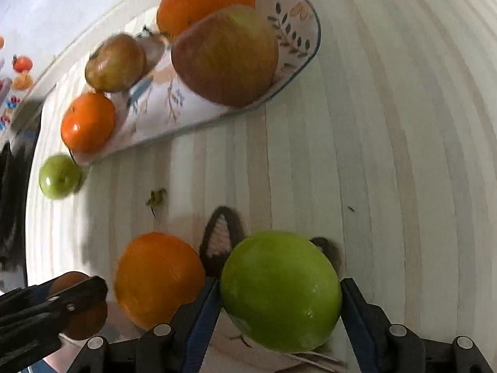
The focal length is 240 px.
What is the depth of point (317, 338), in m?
0.09
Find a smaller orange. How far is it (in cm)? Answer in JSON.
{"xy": [159, 275], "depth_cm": 12.1}
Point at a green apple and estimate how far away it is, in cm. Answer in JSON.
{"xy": [279, 287], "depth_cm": 8.9}
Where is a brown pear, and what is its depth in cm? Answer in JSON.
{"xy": [225, 58], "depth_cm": 10.4}
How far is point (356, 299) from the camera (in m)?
0.09
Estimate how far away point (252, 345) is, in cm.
15.0
